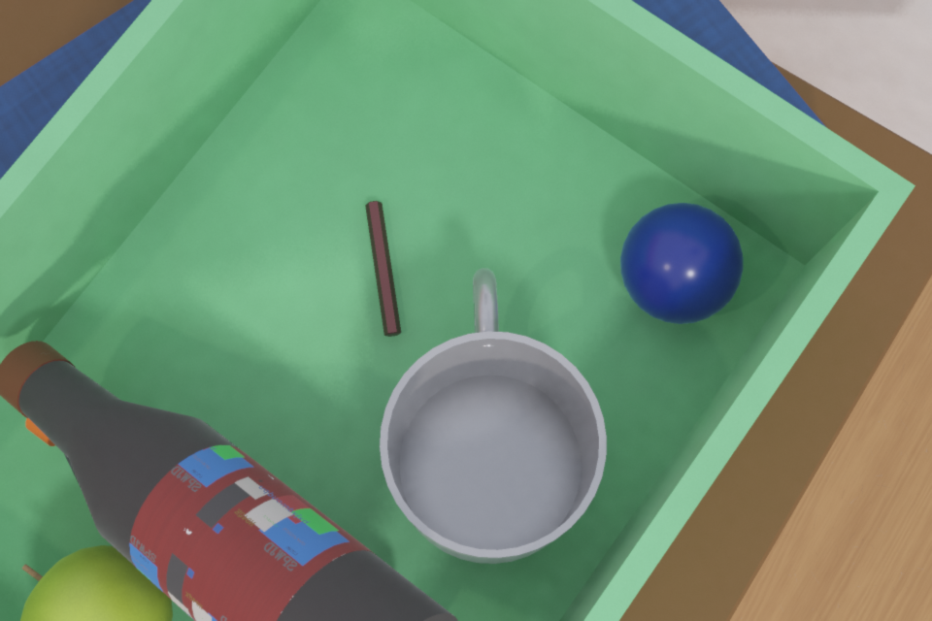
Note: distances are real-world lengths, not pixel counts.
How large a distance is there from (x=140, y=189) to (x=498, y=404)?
0.200 metres

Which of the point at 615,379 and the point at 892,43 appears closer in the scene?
the point at 615,379

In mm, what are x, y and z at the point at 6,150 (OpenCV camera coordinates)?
(-232, -81, 644)

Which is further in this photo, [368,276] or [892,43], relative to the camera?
[892,43]

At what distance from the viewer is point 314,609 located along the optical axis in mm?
434

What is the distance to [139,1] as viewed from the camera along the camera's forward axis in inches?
26.05

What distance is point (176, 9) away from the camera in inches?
20.90

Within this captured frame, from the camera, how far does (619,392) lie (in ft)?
2.008

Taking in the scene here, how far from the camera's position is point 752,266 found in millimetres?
625

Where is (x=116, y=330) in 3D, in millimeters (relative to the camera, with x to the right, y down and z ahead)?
(-170, 10, 620)

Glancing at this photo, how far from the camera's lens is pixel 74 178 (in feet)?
1.786

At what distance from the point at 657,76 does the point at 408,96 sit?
14.8 cm

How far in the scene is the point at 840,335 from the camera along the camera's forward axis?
0.623 meters

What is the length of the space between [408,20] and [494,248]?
12.9cm

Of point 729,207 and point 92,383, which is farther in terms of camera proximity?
point 729,207

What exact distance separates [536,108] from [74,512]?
0.299m

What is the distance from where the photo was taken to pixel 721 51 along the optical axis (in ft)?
2.144
